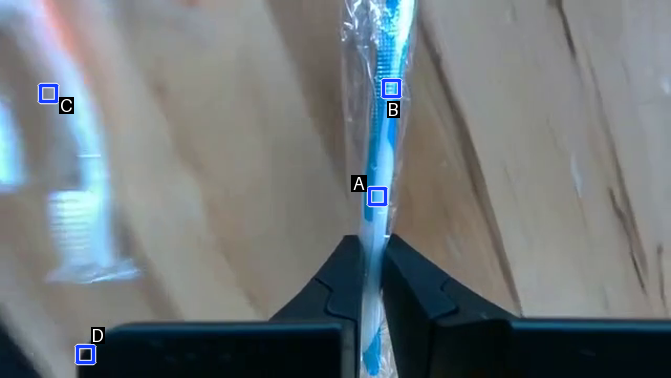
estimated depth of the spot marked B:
8.4 cm
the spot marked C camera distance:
12.0 cm
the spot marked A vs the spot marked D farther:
the spot marked A
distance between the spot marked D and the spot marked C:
12.7 cm
